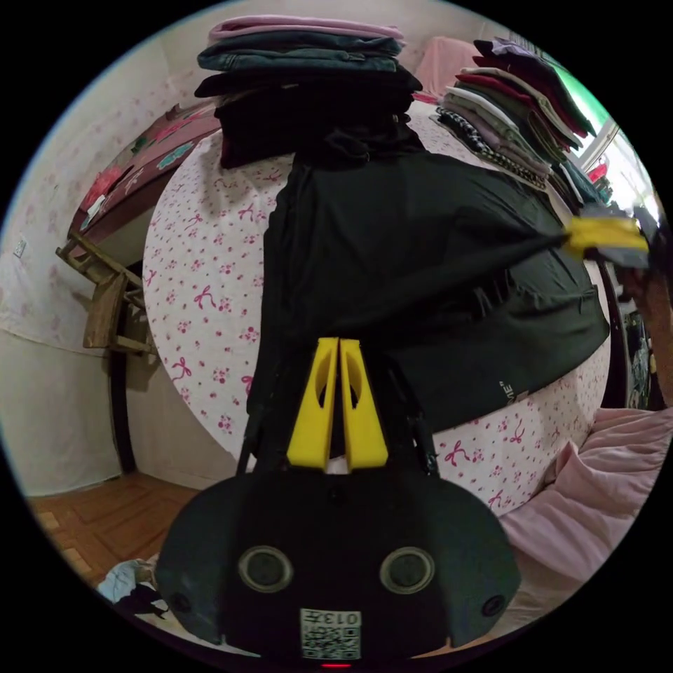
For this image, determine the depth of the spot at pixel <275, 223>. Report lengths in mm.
220

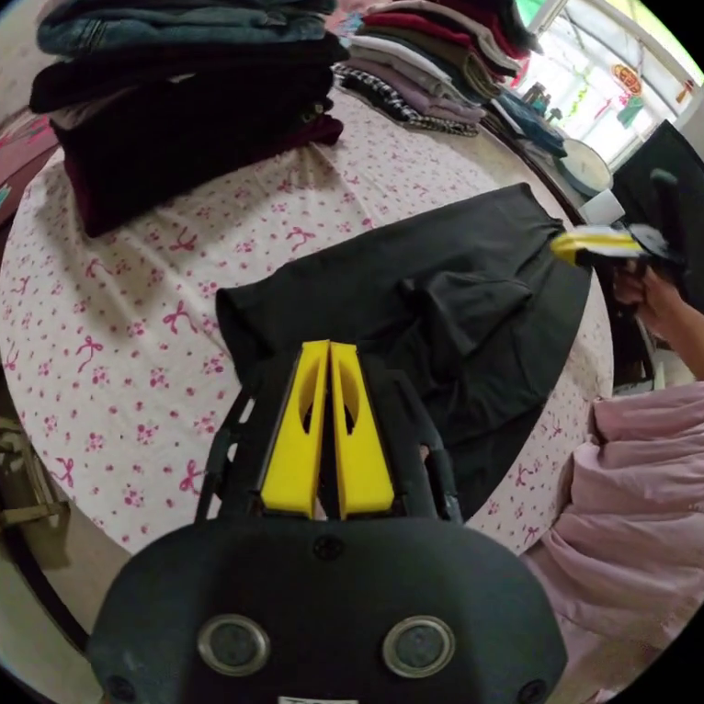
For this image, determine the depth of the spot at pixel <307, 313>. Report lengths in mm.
238

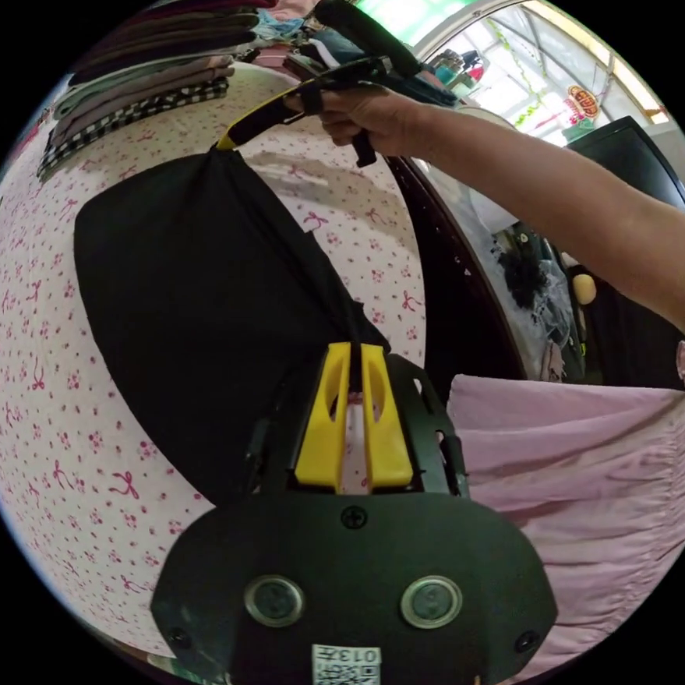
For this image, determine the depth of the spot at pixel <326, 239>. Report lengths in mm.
254

